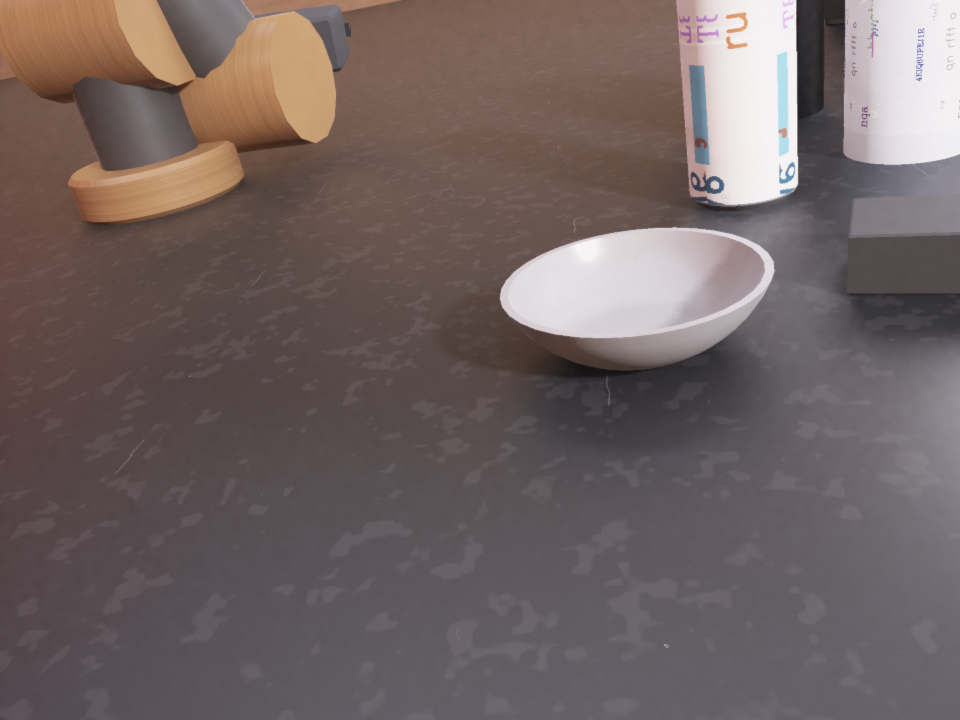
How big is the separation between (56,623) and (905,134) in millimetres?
430

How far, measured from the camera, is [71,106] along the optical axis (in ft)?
5.017

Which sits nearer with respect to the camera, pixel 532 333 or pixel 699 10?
pixel 532 333

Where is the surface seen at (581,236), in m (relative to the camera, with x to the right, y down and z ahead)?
(0.052, -0.063, 0.425)

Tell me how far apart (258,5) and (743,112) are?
8.650 feet

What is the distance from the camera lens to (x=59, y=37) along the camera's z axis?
584 mm

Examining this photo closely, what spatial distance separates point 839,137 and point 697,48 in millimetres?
156

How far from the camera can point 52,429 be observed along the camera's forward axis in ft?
1.109

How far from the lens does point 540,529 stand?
227 millimetres

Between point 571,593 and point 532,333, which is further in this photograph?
point 532,333

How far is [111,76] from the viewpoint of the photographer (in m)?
0.603

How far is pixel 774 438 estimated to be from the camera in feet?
0.801

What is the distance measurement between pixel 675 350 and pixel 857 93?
0.254 meters

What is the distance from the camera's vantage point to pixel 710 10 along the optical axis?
37.4 cm

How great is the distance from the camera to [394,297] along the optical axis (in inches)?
15.66

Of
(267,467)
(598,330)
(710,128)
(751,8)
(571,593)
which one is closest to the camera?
(571,593)

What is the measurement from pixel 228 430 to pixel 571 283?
0.145m

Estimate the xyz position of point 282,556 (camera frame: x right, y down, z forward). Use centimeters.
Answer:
(-5.6, 5.6, 23.7)

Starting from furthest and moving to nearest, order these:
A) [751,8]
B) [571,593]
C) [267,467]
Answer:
1. [751,8]
2. [267,467]
3. [571,593]

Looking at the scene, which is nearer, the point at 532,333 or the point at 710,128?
the point at 532,333

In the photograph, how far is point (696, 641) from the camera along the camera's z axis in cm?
18.4

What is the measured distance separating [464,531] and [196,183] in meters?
0.488

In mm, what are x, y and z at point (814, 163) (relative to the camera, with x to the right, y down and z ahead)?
(185, -109, 461)
